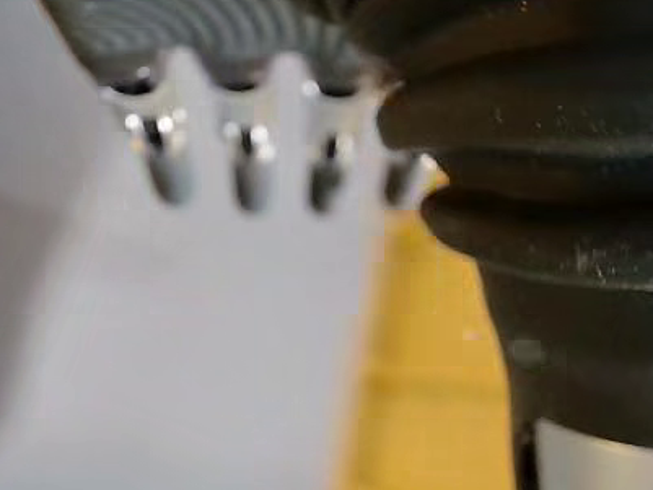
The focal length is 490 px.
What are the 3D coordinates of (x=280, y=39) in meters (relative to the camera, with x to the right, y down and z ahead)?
(-0.014, -0.060, 0.154)

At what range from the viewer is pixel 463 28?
8.6 cm

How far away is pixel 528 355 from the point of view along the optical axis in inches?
6.71

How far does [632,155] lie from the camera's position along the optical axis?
0.356 feet

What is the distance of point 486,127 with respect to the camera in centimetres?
8.6

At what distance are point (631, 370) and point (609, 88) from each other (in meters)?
0.090

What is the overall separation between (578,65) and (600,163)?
0.093ft

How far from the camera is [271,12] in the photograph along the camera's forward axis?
0.143 metres

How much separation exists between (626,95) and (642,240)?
32 mm

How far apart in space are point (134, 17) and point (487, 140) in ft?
0.337

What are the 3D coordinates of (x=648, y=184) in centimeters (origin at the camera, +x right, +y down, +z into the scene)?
(6.7, -1.2, 11.5)

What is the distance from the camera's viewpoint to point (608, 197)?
0.393 feet

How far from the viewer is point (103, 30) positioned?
0.464ft

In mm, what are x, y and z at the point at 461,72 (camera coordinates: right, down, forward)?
(21, -28, 87)

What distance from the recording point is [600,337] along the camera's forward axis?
0.151m

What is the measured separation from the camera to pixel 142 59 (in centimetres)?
15.4
